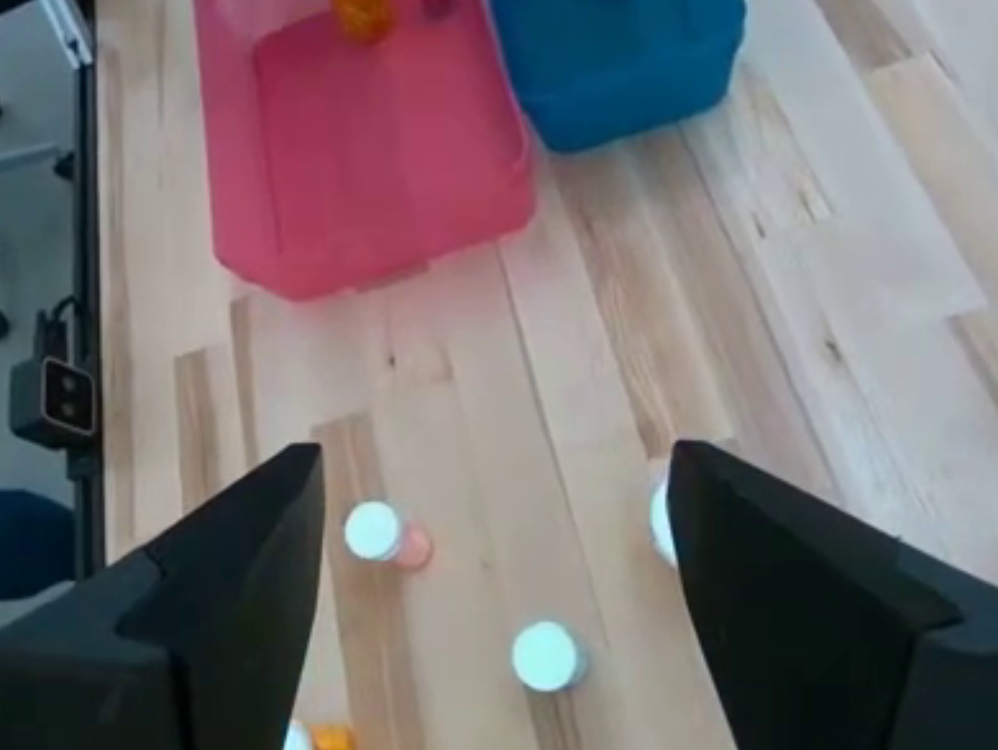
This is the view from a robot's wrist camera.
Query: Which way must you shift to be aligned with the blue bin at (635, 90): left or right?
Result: right
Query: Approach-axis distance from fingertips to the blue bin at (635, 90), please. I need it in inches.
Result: 14.7 in
